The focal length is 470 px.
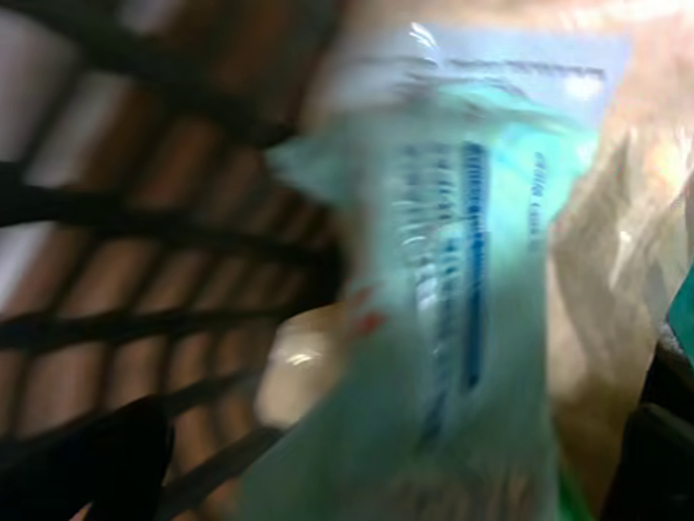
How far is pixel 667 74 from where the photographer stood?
0.115m

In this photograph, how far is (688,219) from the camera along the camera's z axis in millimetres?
119

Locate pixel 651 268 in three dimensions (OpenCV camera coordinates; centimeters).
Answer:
(8.4, 0.2, 12.1)

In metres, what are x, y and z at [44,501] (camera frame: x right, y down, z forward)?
(-0.042, 0.034, 0.070)

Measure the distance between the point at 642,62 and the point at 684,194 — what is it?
0.122 feet

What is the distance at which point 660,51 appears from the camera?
0.114 meters

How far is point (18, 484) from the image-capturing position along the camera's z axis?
67 millimetres

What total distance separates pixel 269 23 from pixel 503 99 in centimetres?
6.6

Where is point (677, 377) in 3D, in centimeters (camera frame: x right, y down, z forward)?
(10.2, 3.6, 13.5)

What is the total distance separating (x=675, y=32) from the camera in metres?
0.112

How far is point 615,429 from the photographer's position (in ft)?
0.388

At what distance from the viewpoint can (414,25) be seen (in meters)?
0.119

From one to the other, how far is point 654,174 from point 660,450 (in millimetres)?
77

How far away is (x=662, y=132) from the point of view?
0.385ft

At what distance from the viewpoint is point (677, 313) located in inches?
4.93
